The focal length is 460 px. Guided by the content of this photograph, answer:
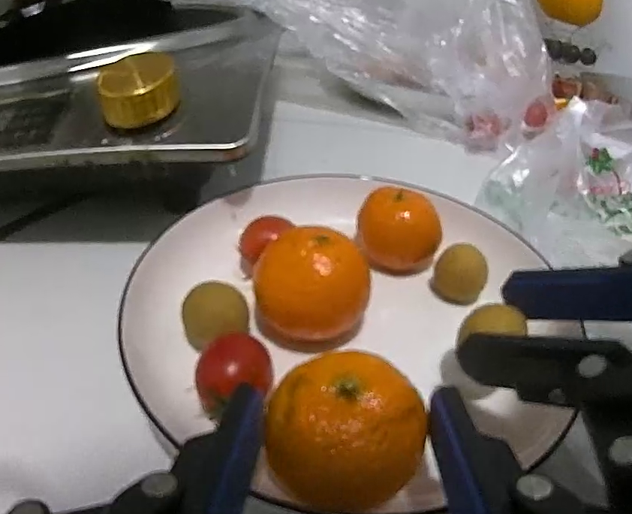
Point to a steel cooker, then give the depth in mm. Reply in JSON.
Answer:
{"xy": [61, 130], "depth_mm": 199}

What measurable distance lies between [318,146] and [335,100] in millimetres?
121

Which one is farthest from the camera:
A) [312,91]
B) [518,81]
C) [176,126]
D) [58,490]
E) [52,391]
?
[312,91]

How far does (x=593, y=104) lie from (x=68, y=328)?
1.214ft

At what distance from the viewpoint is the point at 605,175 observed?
29.9cm

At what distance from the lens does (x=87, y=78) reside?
235 millimetres

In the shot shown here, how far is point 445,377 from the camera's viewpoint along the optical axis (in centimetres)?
16.7

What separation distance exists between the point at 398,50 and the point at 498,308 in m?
0.30

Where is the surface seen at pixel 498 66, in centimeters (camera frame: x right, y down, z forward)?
(15.6, -16.8, 35.3)

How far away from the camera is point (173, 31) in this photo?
28.3cm

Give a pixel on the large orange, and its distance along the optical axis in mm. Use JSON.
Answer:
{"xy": [346, 430], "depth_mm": 101}

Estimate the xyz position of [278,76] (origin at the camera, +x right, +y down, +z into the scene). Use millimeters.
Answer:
(-47, -214, 516)

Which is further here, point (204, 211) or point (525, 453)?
point (204, 211)

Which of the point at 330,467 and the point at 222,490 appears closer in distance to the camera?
the point at 222,490

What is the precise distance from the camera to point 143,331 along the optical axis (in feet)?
0.50

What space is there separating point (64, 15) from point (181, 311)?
0.29m

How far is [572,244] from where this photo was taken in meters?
0.26

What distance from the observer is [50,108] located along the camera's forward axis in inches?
8.25

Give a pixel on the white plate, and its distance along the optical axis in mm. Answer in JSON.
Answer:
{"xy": [166, 280], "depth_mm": 178}

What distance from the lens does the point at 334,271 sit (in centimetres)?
15.9
